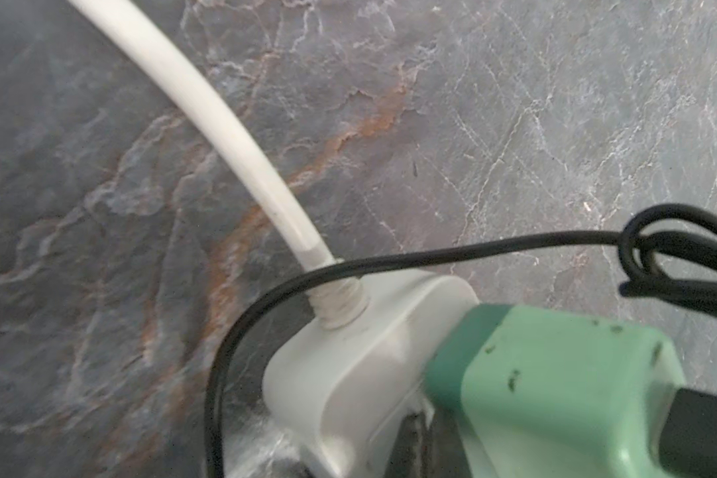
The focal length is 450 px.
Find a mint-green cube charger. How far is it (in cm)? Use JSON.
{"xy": [556, 384], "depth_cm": 7.4}
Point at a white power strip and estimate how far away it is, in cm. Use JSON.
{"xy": [344, 376], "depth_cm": 8.8}
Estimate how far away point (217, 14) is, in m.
0.106
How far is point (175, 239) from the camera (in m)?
0.098
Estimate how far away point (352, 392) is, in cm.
8.8
